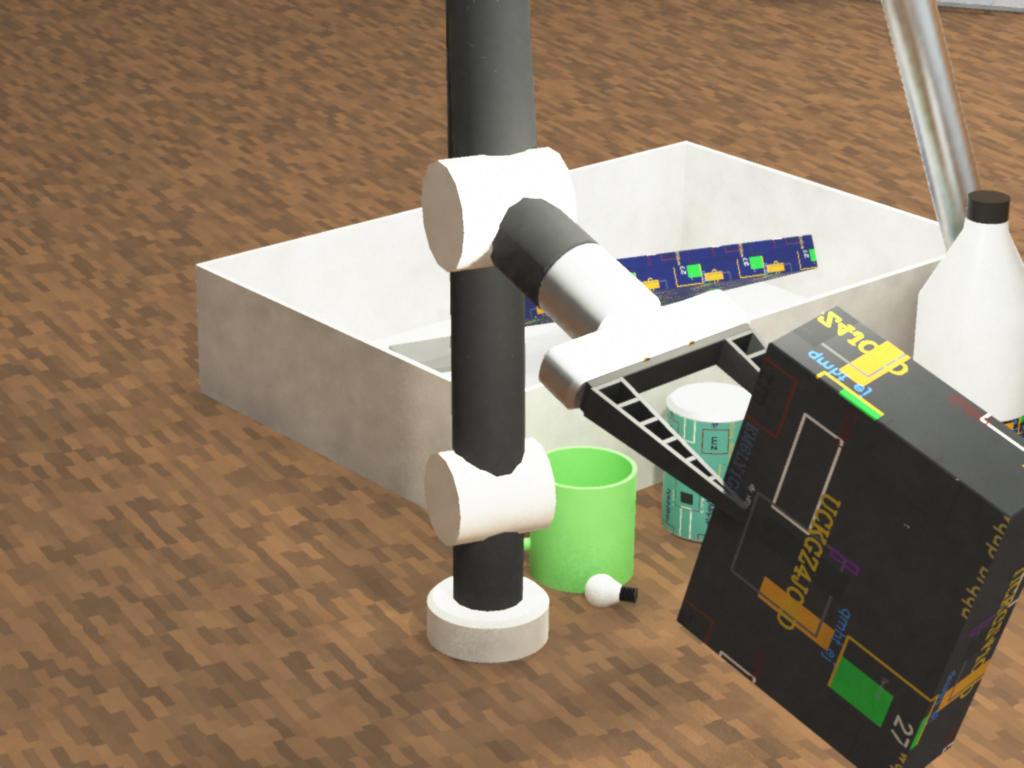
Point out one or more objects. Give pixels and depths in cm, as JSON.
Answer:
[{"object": "bulb", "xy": [608, 591], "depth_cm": 188.0}, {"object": "box", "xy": [863, 545], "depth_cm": 131.7}]

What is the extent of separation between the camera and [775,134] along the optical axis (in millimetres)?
3039

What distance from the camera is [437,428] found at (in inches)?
79.18

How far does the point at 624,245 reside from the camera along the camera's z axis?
101.19 inches

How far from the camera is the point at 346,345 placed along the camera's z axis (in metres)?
2.079

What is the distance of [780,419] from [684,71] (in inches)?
79.48

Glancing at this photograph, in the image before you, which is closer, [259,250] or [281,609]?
[281,609]

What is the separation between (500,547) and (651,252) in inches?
33.82

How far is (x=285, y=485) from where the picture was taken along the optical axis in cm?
208.7

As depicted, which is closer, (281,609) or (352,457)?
(281,609)

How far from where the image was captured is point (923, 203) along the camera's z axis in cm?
280.1

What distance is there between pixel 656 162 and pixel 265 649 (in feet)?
2.973

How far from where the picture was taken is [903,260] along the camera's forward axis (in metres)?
2.399

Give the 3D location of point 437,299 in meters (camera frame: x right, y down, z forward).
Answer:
(-0.071, -0.080, 2.422)

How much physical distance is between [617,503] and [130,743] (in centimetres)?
41.4

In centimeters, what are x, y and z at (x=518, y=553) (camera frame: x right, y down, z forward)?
(0.5, 12.0, 180.4)

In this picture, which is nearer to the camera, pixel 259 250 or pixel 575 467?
pixel 575 467

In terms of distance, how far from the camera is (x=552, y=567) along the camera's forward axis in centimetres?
191.5
